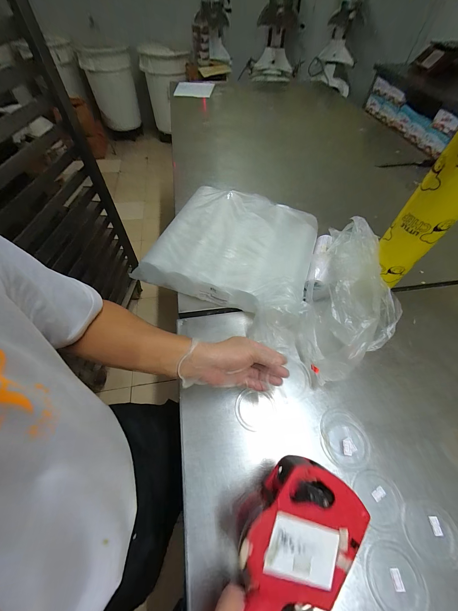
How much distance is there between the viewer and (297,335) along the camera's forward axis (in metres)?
0.51

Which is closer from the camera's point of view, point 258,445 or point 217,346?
point 217,346

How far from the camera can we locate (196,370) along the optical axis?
337 millimetres

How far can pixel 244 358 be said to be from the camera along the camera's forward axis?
13.69 inches

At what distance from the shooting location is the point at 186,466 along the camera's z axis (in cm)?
36.6

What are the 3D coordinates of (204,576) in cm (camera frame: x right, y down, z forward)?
(-3.2, 35.7, 30.2)

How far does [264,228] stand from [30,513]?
24.04 inches

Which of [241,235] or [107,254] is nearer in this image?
[241,235]

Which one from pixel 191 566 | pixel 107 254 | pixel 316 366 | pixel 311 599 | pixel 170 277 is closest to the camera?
pixel 311 599

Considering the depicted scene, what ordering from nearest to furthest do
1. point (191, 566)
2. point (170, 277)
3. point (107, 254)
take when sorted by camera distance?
1. point (191, 566)
2. point (170, 277)
3. point (107, 254)

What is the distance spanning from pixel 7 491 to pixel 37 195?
1.28 meters

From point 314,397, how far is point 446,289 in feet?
1.66

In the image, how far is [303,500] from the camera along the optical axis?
0.28m

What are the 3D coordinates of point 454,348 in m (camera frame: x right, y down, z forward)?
(0.515, 0.099, 0.523)

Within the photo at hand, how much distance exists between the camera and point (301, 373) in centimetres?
45.8

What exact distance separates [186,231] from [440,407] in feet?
2.13

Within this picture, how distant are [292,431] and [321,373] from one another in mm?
115

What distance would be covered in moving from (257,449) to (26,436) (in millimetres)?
321

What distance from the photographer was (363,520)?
0.28m

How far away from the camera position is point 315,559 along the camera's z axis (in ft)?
0.86

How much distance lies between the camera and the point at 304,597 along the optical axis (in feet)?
0.82

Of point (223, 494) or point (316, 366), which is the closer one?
point (223, 494)

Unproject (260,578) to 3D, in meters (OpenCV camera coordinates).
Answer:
(0.034, 0.293, 0.246)
